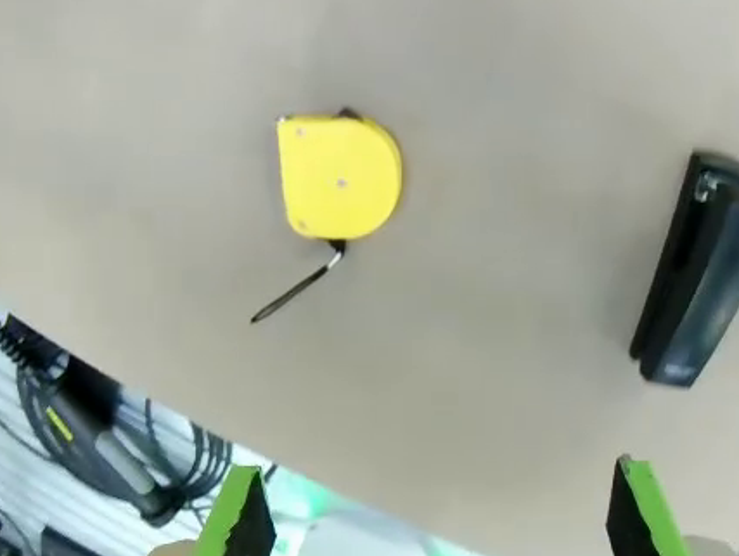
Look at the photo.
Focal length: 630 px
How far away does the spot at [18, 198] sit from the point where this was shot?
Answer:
approximately 353 mm
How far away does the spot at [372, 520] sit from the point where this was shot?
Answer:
approximately 558 mm
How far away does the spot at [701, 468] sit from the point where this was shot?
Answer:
approximately 357 mm
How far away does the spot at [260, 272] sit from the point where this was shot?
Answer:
approximately 347 mm
